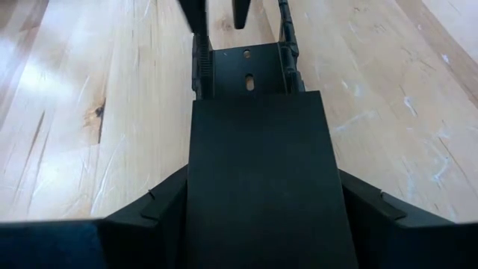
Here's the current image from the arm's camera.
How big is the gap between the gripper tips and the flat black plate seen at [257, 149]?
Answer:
The flat black plate seen at [257, 149] is located 29 mm from the end effector's fingertips.
